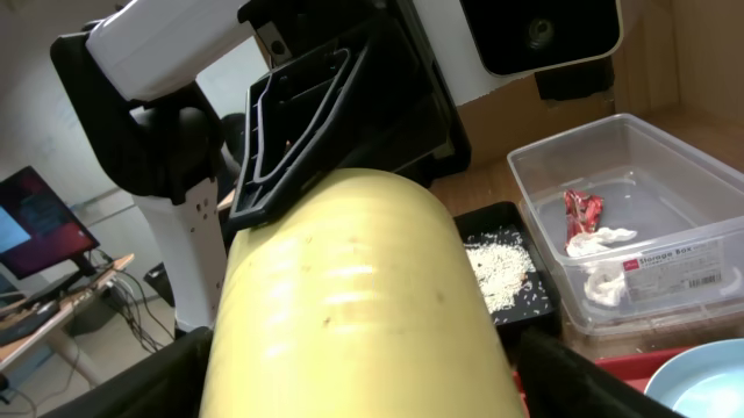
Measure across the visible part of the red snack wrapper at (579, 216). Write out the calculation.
Physical span ≈ 4.2 cm
Opposite edges: (568, 217), (599, 216)
Span in pixels = √((599 − 568)² + (217 − 216)²) = 31 px
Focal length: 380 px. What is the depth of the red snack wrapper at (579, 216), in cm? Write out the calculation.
Distance from the camera = focal length × physical span ÷ span in pixels = 380 × 4.2 ÷ 31 = 51.5 cm
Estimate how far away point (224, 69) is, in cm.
232.1
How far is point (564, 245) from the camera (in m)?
0.519
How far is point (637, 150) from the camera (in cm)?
54.8
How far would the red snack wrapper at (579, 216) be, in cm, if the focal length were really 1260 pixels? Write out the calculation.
Distance from the camera = focal length × physical span ÷ span in pixels = 1260 × 4.2 ÷ 31 = 170.7 cm
